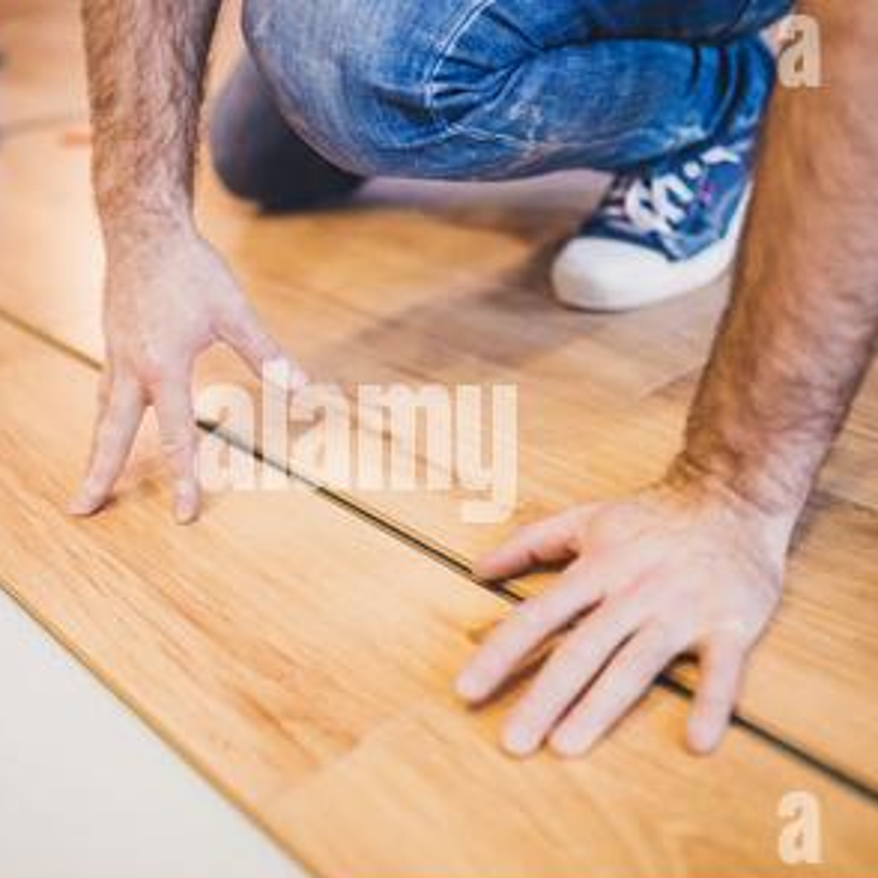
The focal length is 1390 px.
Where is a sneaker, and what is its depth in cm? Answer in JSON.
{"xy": [658, 231], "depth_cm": 96.1}
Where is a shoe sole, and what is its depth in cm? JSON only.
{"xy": [655, 288], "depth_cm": 95.1}
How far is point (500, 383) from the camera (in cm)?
88.4
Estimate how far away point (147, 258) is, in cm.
80.0
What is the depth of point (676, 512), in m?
0.67
